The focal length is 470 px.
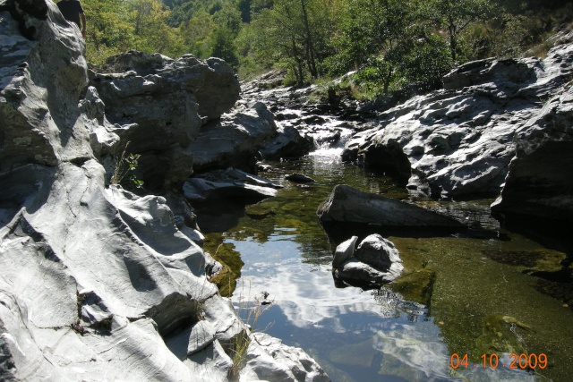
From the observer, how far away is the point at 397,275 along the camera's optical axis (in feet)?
23.7

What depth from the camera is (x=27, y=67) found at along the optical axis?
489cm

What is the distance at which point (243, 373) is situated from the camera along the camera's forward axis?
3930 mm

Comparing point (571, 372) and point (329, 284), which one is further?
point (329, 284)

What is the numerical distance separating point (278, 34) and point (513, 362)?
42584 millimetres

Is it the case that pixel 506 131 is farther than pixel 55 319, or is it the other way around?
pixel 506 131

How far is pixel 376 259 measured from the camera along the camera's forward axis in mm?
7469

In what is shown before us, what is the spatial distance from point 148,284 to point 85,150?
8.11 feet

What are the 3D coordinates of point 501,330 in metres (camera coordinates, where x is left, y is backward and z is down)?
(-2.58, -5.59, 1.67)

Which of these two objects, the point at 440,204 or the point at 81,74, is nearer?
the point at 81,74

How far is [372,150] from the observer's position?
1719cm

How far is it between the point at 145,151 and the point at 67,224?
6.14m

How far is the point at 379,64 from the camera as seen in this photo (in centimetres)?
2697

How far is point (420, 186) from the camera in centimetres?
1312

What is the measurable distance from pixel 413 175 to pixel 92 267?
11.3m

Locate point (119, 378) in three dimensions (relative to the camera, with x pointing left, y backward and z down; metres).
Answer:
(1.08, -3.01, 1.21)

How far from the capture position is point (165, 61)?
36.5ft

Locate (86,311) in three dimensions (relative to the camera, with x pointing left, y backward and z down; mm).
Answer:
(1452, -3391, 877)

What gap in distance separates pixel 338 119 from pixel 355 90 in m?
6.30

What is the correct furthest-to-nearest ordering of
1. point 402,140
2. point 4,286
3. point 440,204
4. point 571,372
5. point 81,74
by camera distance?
point 402,140
point 440,204
point 81,74
point 571,372
point 4,286

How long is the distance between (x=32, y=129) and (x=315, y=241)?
5.85 m

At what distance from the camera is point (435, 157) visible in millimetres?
13195

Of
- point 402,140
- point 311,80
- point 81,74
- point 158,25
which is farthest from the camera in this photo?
point 158,25
